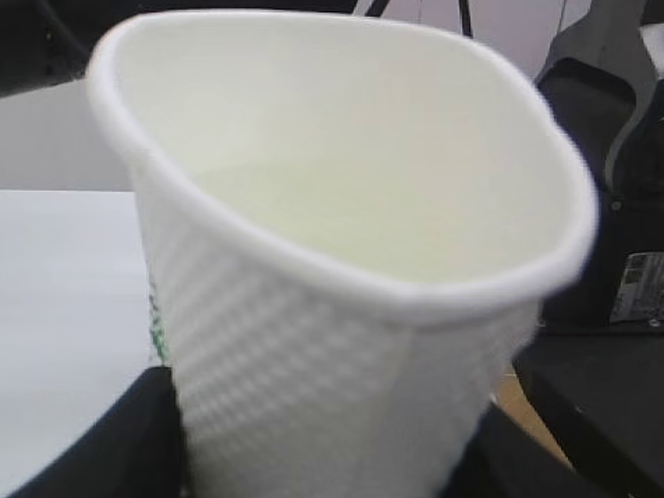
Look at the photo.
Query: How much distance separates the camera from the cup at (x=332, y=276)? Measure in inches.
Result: Around 2.6 in
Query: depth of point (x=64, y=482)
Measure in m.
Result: Around 0.080 m
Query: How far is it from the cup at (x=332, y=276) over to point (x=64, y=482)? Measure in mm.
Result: Around 43 mm
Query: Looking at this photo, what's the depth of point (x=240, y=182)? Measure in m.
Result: Around 0.124 m
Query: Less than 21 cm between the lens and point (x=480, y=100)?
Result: Yes
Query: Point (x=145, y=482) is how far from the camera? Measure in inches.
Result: Around 3.7 in
